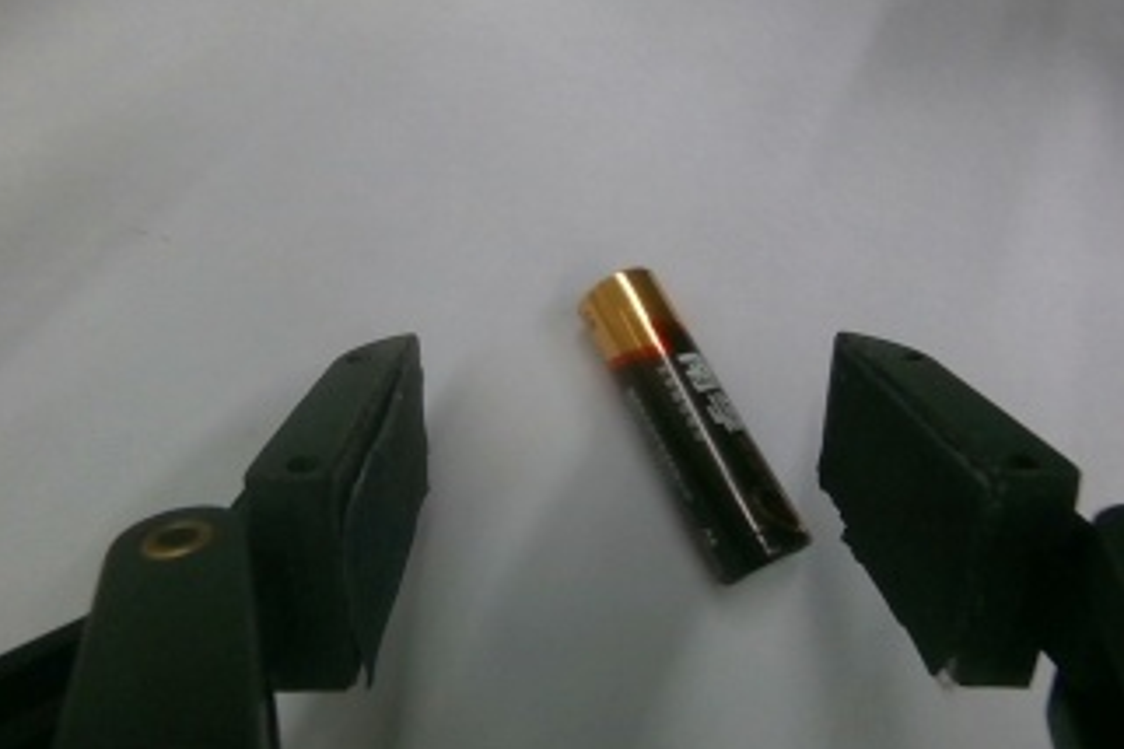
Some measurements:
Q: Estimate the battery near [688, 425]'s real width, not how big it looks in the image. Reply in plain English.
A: I'd say 14 mm.
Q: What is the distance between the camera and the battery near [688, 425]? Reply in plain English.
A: Roughly 112 mm.
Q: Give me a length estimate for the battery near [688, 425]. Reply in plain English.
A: I'd put the battery near [688, 425] at 49 mm.
